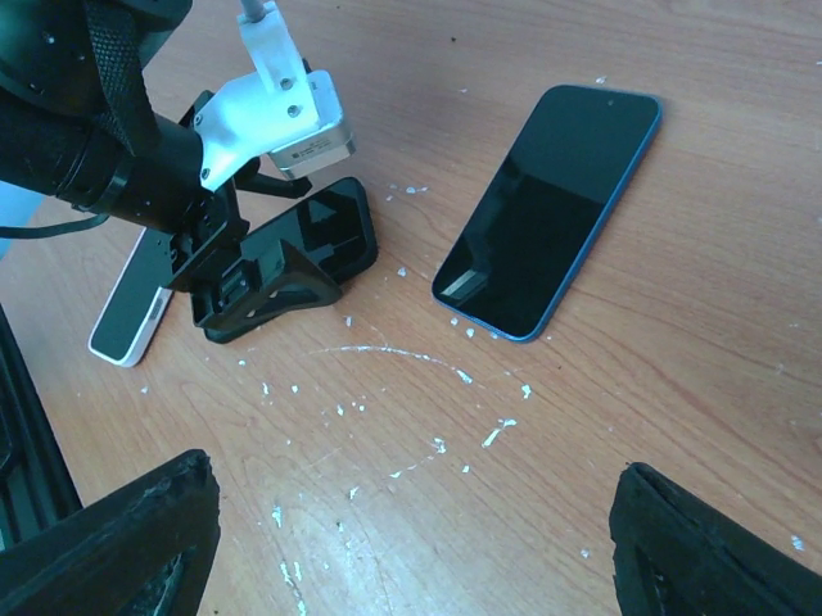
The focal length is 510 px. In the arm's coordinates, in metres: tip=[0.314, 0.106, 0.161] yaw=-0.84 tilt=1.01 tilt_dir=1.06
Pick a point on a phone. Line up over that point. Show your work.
Phone: pixel (518, 256)
Going straight down, the gripper lands at: (580, 513)
Offset right in the image ~ -0.013 m
Offset up in the image ~ 0.128 m
Image right, in the arm's axes = (cos(yaw), sin(yaw)) = (cos(-0.84), sin(-0.84)) = (0.667, -0.745)
Image up, in the arm's axes = (-sin(yaw), cos(yaw)) = (0.745, 0.667)
Move = offset right * image right + offset up * image up = -0.013 * (0.667, -0.745) + 0.128 * (0.745, 0.667) = (0.087, 0.095) m
New position = tip + move = (0.314, 0.106) + (0.087, 0.095) = (0.401, 0.201) m
Distance to move = sqrt(0.087**2 + 0.095**2) = 0.129 m
Lined up before the move (within 0.02 m)? 0.129 >= 0.02, so no
